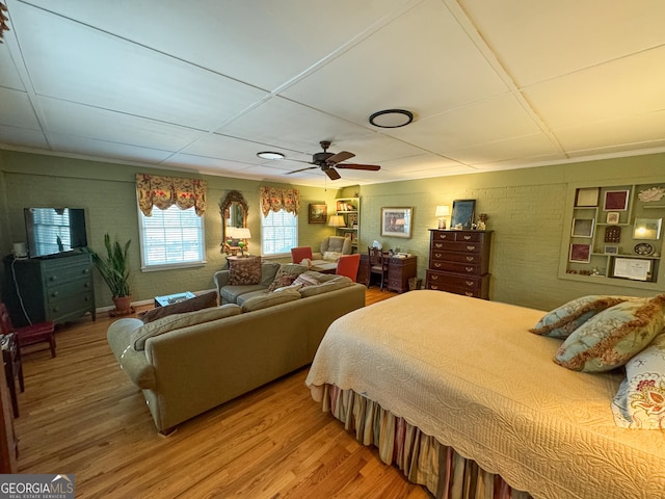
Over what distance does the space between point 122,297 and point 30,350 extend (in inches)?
48.5

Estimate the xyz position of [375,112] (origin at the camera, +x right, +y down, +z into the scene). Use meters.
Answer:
(0.36, -1.15, 2.19)

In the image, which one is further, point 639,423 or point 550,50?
point 550,50

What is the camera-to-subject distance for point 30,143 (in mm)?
3307

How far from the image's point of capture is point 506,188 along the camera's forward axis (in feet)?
14.5

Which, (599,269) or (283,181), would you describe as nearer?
(599,269)

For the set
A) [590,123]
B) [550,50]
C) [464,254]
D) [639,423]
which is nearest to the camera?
[639,423]

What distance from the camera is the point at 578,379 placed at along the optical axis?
1280 mm

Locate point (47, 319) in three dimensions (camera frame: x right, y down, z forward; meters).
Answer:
(-3.53, 0.87, 3.24)

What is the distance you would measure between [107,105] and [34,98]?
47cm

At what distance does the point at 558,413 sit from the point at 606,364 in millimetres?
443

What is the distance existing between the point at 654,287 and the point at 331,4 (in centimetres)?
494

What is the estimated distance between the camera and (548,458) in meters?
1.04

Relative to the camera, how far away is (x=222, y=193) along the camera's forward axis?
5.37 metres

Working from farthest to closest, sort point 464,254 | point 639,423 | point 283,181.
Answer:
point 283,181 > point 464,254 > point 639,423

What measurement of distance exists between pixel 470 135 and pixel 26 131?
4737 millimetres

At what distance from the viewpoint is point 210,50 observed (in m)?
1.42

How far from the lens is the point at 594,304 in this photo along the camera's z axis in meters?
1.60

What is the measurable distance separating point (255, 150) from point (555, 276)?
4806 millimetres

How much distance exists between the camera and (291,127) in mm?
2574

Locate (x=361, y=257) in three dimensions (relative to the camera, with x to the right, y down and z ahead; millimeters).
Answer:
(665, 181, 6082)

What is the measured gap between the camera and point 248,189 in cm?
568

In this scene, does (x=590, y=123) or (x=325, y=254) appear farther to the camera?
(x=325, y=254)
